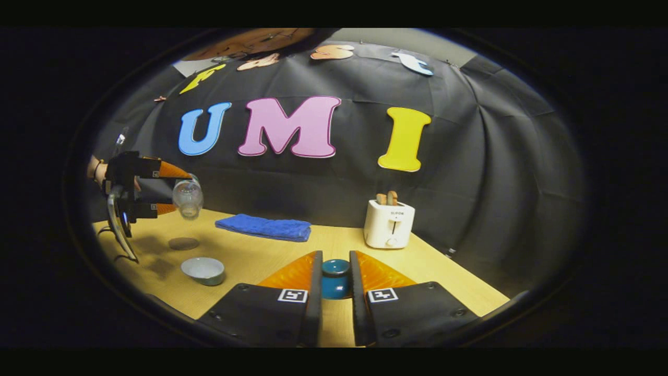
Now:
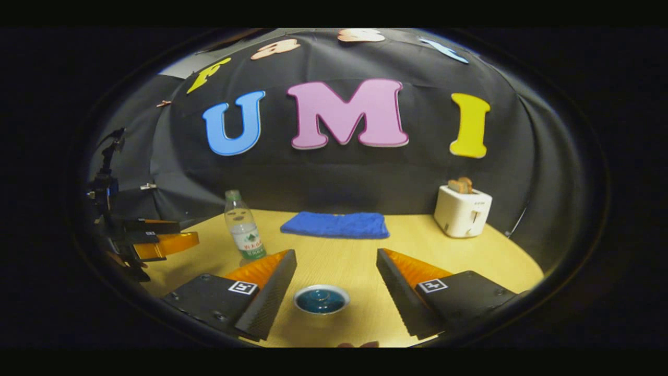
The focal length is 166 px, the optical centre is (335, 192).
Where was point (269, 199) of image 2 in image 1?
[215, 199]
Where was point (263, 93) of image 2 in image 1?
[229, 104]
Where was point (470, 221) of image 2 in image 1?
[388, 231]
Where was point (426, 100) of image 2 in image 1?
[360, 116]
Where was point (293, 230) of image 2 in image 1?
[224, 225]
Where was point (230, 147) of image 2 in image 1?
[193, 148]
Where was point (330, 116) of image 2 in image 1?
[272, 129]
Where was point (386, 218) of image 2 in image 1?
[314, 226]
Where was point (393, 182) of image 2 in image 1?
[320, 192]
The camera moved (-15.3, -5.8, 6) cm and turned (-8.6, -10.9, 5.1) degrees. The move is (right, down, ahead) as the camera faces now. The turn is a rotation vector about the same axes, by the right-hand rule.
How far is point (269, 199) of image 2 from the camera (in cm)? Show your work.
In image 1: (215, 199)
Lens distortion: too large to triangulate
Depth: about 69.2 cm
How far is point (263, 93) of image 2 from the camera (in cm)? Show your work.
In image 1: (229, 104)
Lens distortion: too large to triangulate
Depth: about 50.6 cm
